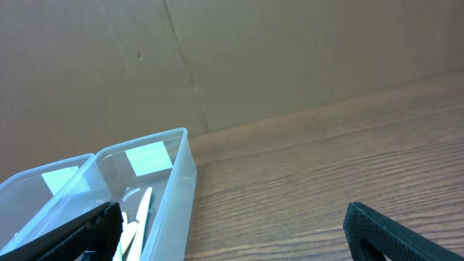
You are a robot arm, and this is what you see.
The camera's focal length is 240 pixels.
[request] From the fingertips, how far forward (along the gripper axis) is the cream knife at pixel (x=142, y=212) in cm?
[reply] ~23.8 cm
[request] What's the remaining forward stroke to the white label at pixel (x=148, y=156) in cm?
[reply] ~33.4 cm
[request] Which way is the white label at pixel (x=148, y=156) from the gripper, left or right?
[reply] left
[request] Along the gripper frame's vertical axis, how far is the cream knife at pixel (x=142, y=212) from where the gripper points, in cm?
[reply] down by 22.9 cm
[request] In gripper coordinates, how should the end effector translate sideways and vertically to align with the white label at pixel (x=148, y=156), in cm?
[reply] left by 16.5 cm; down by 17.3 cm
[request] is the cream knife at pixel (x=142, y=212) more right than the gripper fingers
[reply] no
